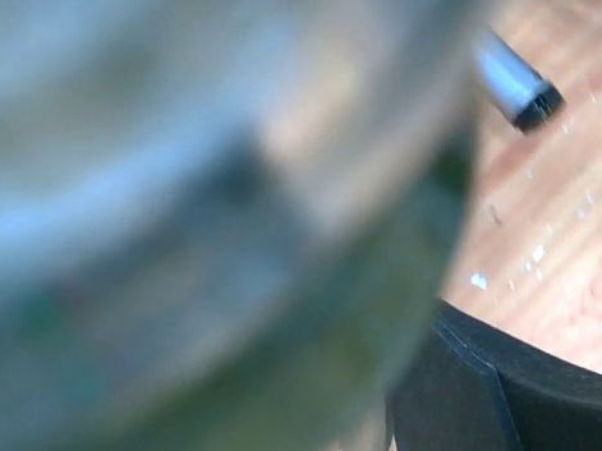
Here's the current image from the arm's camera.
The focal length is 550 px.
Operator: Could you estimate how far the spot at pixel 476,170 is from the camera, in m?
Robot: 0.391
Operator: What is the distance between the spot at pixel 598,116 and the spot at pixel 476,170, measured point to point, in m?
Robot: 0.089
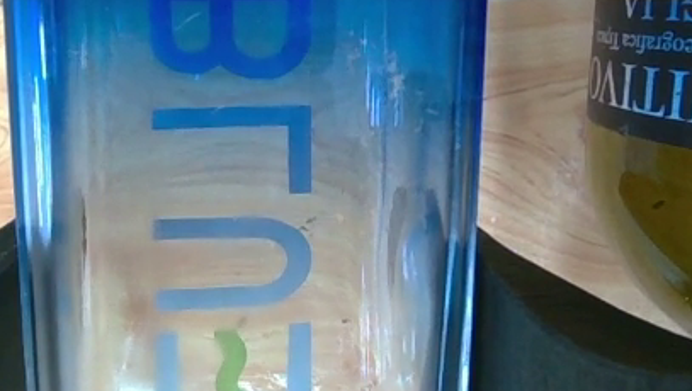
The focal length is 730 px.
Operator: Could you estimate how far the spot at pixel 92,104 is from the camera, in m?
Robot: 0.088
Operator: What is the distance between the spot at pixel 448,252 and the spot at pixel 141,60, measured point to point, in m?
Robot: 0.048
